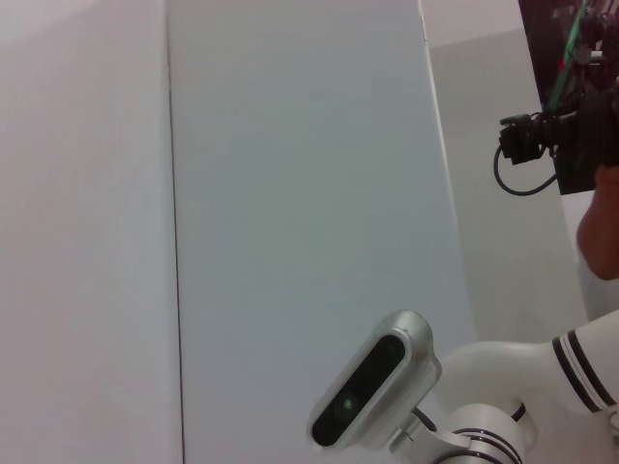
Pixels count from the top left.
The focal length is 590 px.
camera depth of pixel <169, 357>: 0.743 m
pixel <287, 214> observed depth: 0.770 m
camera range to pixel <290, 87>: 0.823 m
camera depth of pixel <305, 285>: 0.738 m
further back: pixel <85, 106> or pixel <300, 42>: Pixel <300, 42>
spatial distance pixel <169, 357> to pixel <290, 87>: 0.398 m
pixel <264, 230> observed depth: 0.774 m
